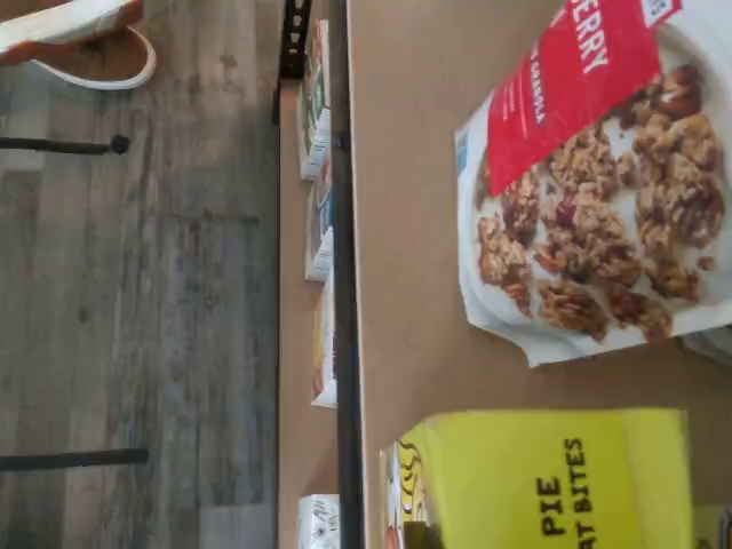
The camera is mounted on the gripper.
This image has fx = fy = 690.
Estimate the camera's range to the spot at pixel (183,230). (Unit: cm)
105.4 cm

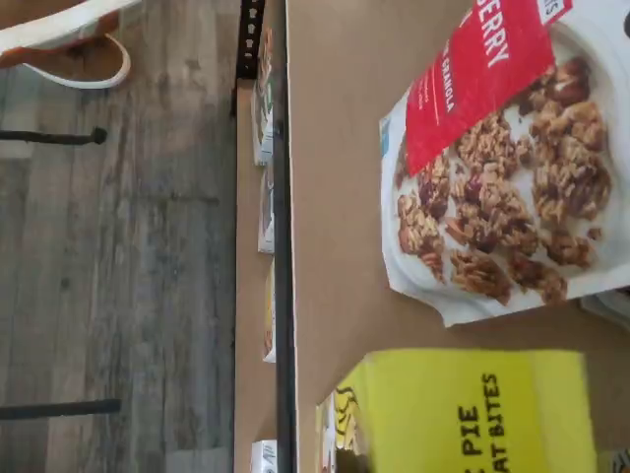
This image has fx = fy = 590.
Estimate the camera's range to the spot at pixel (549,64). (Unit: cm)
19.5 cm

